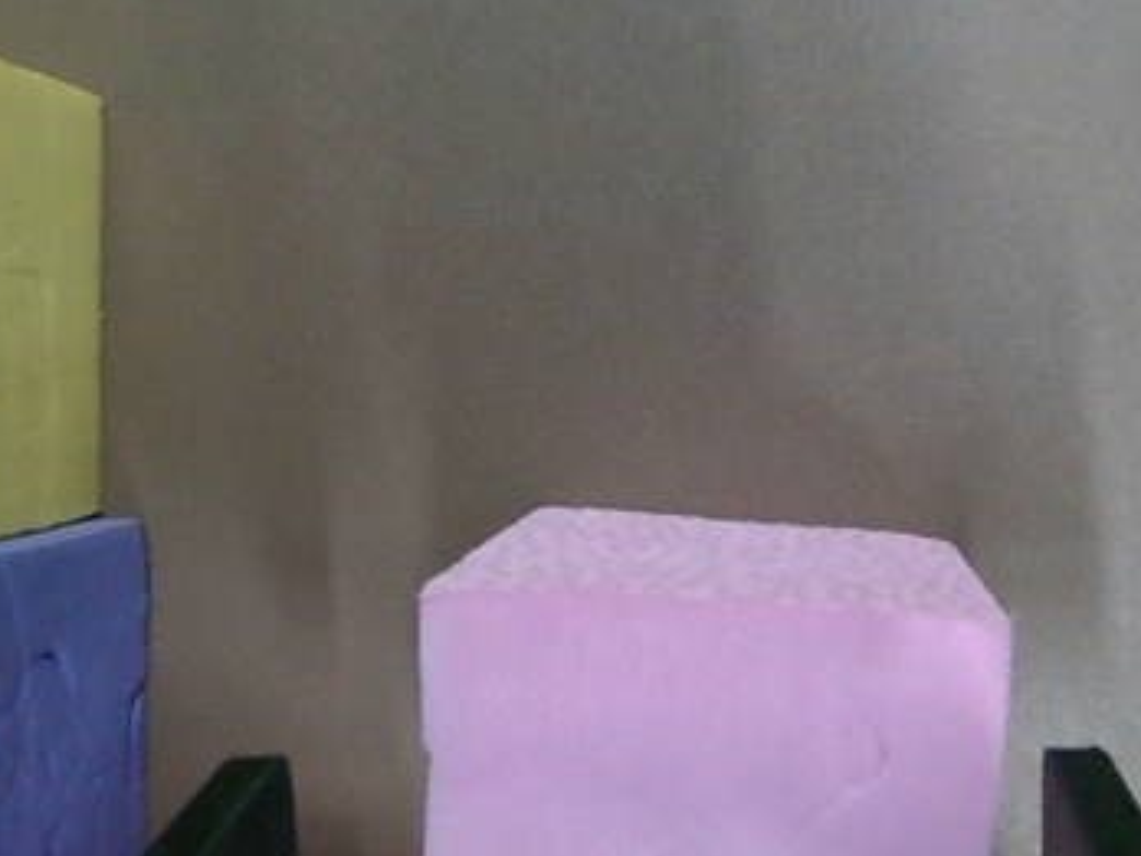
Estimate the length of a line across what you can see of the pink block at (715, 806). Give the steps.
Physical span ≈ 5.6 cm
Edge pixels: (428, 798), (995, 815)
Span in pixels = √((995 − 428)² + (815 − 798)²) = 567 px
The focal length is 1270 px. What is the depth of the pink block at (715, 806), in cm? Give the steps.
Distance from the camera = focal length × physical span / span in pixels = 1270 × 5.6 / 567 = 12.5 cm
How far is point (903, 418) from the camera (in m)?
0.188
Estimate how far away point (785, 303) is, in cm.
18.9
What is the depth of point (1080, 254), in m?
0.188
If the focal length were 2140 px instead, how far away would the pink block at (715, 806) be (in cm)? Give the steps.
Distance from the camera = focal length × physical span / span in pixels = 2140 × 5.6 / 567 = 21.1 cm
